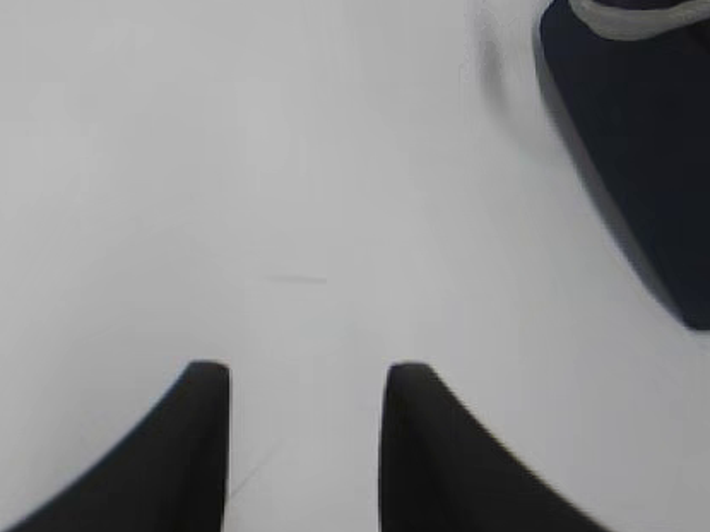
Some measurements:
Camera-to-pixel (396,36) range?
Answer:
521 millimetres
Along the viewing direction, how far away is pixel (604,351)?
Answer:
403 millimetres
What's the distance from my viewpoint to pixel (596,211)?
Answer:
452 millimetres
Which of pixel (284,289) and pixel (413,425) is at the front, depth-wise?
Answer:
pixel (413,425)
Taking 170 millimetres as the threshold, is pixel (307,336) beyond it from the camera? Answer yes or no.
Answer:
yes
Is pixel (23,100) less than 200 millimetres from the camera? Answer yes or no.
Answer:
no
